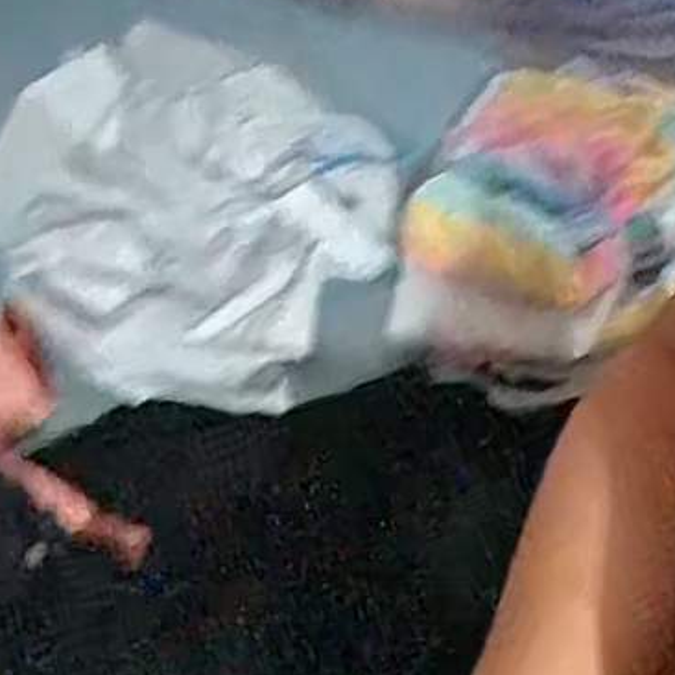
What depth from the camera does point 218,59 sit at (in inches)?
43.46

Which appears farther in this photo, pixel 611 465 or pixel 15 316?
pixel 15 316

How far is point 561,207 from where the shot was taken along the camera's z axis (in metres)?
0.80

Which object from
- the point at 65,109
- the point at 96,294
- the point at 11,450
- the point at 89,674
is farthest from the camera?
the point at 65,109

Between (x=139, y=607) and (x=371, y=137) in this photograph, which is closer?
(x=139, y=607)

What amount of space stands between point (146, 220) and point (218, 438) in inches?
8.62

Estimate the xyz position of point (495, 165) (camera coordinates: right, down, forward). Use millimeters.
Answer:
(120, -131, 833)

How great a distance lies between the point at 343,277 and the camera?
0.91m

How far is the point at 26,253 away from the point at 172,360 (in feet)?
0.53

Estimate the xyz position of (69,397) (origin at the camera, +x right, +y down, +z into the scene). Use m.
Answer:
(-0.202, 0.045, 0.845)

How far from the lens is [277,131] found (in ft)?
3.48

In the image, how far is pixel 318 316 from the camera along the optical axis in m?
0.88

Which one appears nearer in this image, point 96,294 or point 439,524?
point 439,524

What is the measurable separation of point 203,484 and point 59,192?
0.29 meters

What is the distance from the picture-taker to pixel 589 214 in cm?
79.1

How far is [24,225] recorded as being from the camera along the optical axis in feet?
3.04

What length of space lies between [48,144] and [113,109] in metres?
0.07

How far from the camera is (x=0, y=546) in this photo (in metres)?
0.75

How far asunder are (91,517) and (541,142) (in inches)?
16.82

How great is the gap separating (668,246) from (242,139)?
0.43 m

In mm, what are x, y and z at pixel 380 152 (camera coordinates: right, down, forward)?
(41, -174, 1034)

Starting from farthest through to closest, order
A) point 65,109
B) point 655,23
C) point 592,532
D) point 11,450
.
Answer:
point 655,23 → point 65,109 → point 11,450 → point 592,532

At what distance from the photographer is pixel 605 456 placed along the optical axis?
0.35 m
